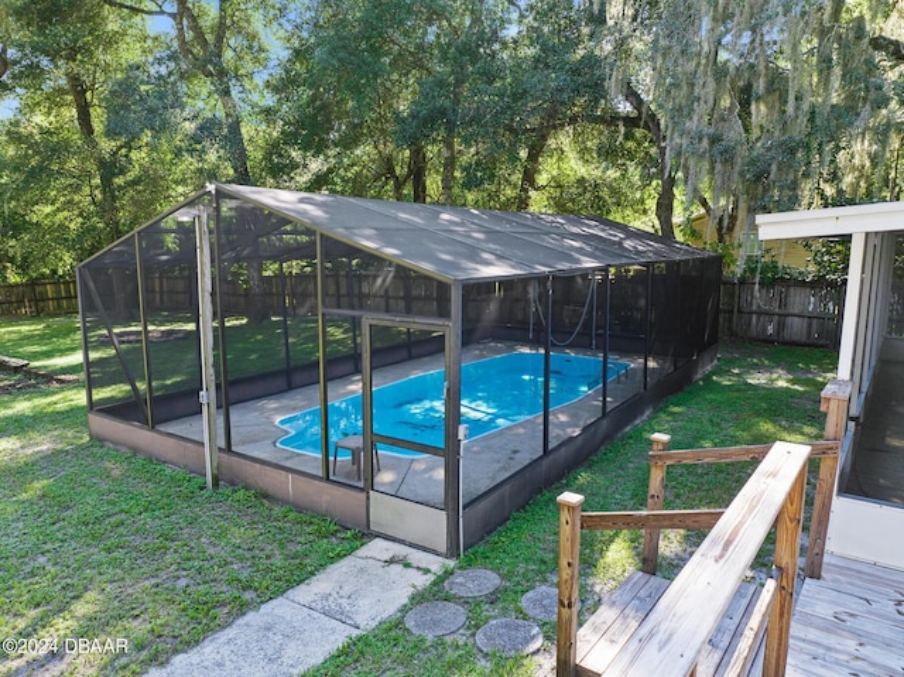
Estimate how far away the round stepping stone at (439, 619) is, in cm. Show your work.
Edge pixels: (405, 625), (467, 612)
Physical size: about 37.5 cm
Size in pixels = sqrt((467 - 405)^2 + (625 - 612)^2) = 63 px
Focal length: about 600 px
Distance from the camera = focal length * physical size / size in pixels = 600 * 37.5 / 63 = 357.1 cm
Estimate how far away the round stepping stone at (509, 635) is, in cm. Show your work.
Edge pixels: (474, 637), (543, 637)
Physical size: about 38.2 cm
Size in pixels = 543 - 474 = 69 px
Distance from the camera = focal length * physical size / size in pixels = 600 * 38.2 / 69 = 332.2 cm
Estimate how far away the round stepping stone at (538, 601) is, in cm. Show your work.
Edge pixels: (520, 603), (557, 603)
Physical size: about 22.5 cm
Size in pixels = 557 - 520 = 37 px
Distance from the camera = focal length * physical size / size in pixels = 600 * 22.5 / 37 = 364.9 cm
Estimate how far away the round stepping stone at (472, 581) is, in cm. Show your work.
Edge pixels: (443, 582), (500, 582)
Physical size: about 37.3 cm
Size in pixels = 500 - 443 = 57 px
Distance from the camera = focal length * physical size / size in pixels = 600 * 37.3 / 57 = 392.6 cm
